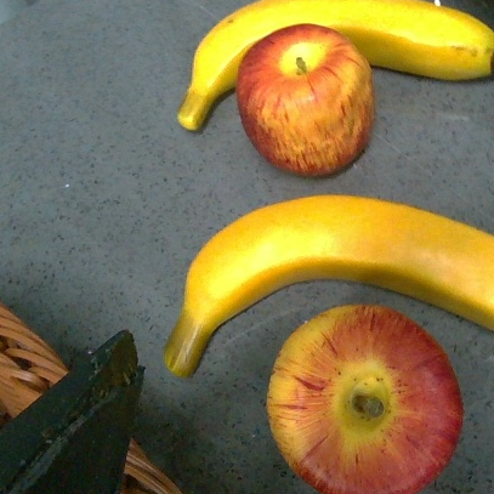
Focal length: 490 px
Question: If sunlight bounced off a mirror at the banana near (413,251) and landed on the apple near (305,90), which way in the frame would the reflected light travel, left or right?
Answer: left

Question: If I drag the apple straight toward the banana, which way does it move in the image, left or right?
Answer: right

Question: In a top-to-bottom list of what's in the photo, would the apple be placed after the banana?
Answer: no

